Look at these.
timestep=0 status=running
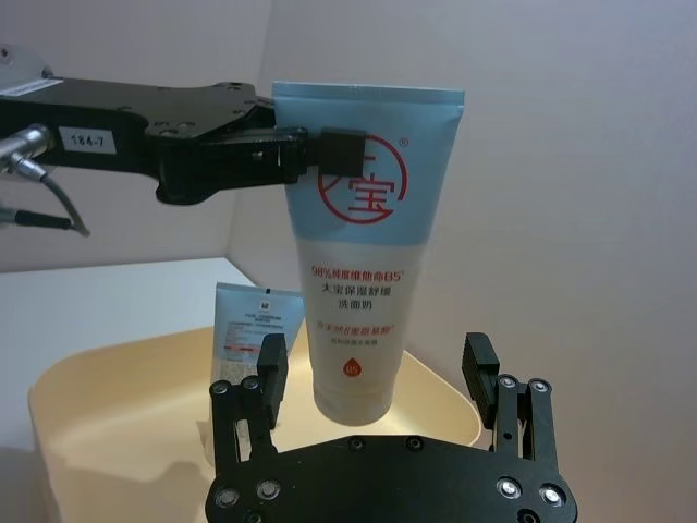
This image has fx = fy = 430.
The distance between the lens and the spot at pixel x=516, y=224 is 41 centimetres.
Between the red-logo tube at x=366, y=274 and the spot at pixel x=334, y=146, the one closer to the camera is the spot at pixel x=334, y=146.
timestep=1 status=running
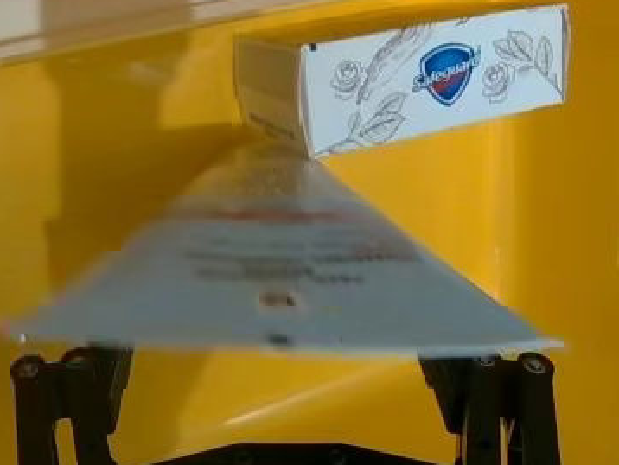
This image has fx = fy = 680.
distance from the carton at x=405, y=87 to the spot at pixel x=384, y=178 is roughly 10 centimetres
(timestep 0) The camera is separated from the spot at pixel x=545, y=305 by 40 centimetres.
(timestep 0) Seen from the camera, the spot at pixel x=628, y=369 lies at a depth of 35 centimetres.
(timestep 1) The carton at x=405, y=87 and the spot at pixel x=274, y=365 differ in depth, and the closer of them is the carton at x=405, y=87.
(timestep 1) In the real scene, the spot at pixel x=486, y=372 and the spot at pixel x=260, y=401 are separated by 18 centimetres, point to point.
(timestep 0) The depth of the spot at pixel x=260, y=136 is 16 centimetres.
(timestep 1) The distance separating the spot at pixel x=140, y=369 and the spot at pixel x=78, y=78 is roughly 13 centimetres.
